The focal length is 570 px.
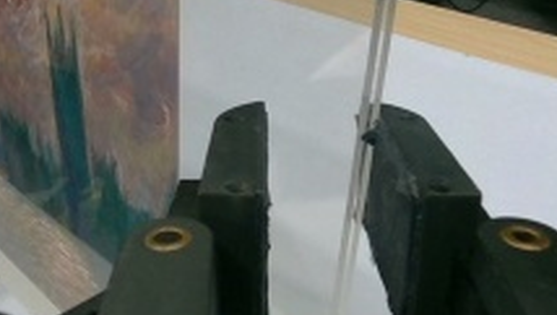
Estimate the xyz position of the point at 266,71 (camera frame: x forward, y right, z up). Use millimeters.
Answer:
(97, -2, 15)

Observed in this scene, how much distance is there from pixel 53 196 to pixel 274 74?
0.134m

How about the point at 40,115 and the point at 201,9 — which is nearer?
the point at 201,9

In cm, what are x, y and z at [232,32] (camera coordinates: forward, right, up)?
(10.0, -0.8, 2.2)

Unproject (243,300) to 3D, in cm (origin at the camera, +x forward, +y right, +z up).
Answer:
(7.7, -0.5, -1.9)

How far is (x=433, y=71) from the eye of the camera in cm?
45.6

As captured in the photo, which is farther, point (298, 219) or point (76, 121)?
point (76, 121)

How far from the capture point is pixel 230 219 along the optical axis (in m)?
0.073

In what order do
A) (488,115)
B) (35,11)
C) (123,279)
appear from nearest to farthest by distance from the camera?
(123,279) → (35,11) → (488,115)

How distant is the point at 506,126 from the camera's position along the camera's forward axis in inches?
15.53

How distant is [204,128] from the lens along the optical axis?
4.72 inches

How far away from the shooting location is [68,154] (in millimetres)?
183

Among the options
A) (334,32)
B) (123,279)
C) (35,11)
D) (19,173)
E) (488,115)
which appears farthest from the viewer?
(488,115)

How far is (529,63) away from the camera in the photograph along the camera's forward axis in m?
0.484

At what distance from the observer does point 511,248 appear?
6.8cm

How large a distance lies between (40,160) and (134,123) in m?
0.066

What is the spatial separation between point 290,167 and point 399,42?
421 millimetres

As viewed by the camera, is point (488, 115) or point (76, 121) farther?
point (488, 115)

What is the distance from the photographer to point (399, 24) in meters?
0.554

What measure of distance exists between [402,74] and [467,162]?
0.368 ft

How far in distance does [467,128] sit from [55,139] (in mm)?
296

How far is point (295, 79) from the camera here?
0.093 meters
